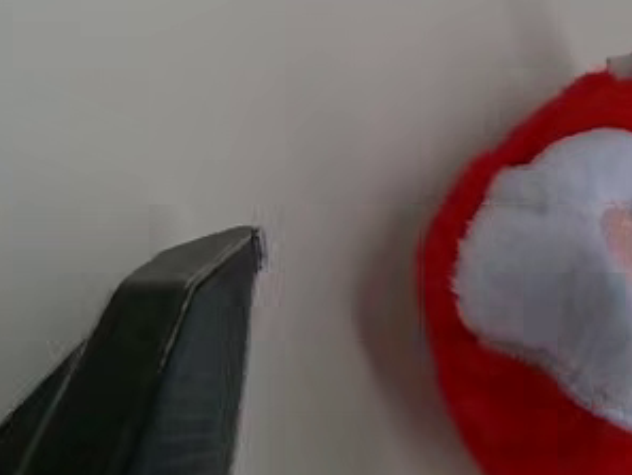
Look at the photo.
Input: Estimate how far the surface at (250, 194) lies from the red-and-white plush toy at (579, 320) in the physical scene. Measure in inches.
Output: 2.1
Input: Could you work out the distance between the surface at (264, 192) and the surface at (245, 122), in inches?
Output: 0.5
Input: Next, the distance between the surface at (588, 135) and the surface at (181, 269). Measure in inches.
Output: 2.7
Input: please estimate depth for the red-and-white plush toy at (579, 320)
Measure in inches.
Output: 4.5
